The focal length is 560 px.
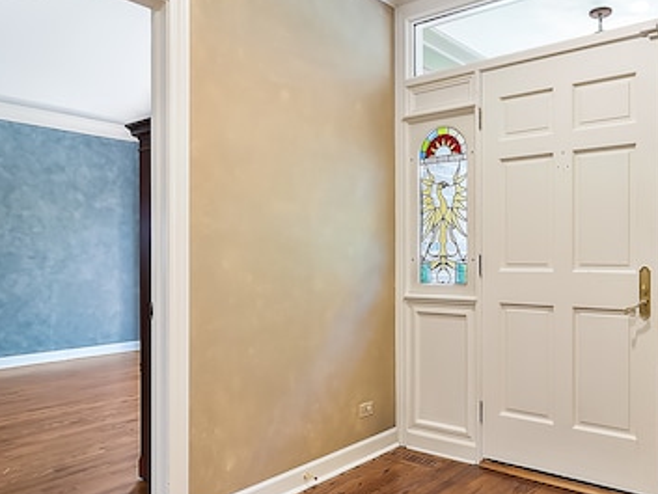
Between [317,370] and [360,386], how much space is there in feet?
1.24

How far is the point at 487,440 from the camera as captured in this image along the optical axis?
10.2 feet

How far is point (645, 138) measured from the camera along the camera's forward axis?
99.2 inches

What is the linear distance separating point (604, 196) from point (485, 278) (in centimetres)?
81

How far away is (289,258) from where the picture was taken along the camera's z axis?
2.96 metres

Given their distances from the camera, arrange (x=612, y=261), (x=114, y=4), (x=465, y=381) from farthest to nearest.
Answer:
(x=114, y=4) → (x=465, y=381) → (x=612, y=261)

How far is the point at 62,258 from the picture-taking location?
7.15m

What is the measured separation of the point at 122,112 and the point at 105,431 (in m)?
4.25

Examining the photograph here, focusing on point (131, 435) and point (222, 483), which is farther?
point (131, 435)

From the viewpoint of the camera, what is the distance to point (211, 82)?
2630 mm

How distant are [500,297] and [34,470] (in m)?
2.82

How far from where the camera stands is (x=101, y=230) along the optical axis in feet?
24.7

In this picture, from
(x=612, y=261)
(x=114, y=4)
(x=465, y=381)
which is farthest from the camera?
(x=114, y=4)

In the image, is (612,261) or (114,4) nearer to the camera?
(612,261)

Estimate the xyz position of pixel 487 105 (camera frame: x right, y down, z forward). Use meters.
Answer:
(0.92, -0.81, 3.13)

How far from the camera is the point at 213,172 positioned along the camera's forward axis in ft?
8.64

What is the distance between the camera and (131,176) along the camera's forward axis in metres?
7.82

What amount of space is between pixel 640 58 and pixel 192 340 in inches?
97.2

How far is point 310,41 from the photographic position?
3073mm

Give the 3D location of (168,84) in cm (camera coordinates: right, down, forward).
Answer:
(-65, -68, 247)

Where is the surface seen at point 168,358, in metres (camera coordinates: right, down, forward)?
(-0.65, 0.47, 2.47)

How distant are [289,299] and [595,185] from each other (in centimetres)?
167

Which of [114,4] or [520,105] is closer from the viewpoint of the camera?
[520,105]
